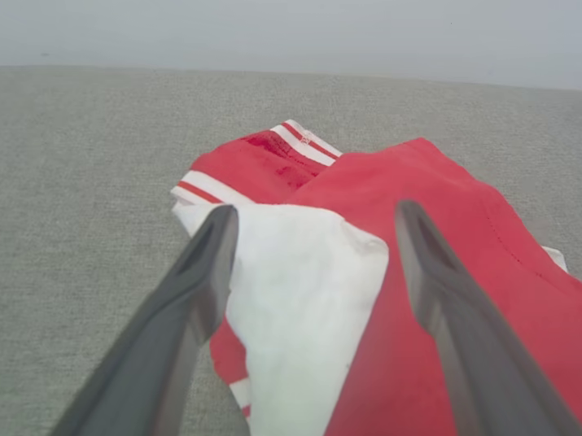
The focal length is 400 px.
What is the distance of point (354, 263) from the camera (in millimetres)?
151

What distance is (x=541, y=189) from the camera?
27.3 centimetres

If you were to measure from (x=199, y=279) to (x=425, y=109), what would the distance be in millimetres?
320

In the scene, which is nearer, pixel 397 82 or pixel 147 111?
pixel 147 111

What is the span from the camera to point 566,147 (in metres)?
0.315

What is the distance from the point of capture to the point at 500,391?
0.193 feet

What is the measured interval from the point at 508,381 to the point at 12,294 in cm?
22.9

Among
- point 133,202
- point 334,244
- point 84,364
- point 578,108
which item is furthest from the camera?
point 578,108

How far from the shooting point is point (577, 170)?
0.292 meters

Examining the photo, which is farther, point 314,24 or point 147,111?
point 314,24

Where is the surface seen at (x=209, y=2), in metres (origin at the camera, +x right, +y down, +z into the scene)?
(-0.103, -0.271, 0.492)

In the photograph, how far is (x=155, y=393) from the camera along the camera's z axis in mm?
66

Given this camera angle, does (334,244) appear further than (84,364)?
No

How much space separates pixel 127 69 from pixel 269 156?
0.770 ft

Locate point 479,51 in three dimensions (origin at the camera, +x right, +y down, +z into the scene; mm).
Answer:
(273, -243, 537)

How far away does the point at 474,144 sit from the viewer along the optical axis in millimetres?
308

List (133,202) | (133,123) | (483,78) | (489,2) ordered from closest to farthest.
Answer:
(133,202), (133,123), (489,2), (483,78)

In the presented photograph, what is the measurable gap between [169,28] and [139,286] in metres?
0.421

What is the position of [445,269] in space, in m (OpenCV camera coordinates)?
(0.032, 0.011, 0.080)

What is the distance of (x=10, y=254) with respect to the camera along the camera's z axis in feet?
0.746

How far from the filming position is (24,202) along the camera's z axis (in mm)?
254

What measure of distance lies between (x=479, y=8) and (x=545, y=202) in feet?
1.195

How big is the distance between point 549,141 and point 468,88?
0.106m
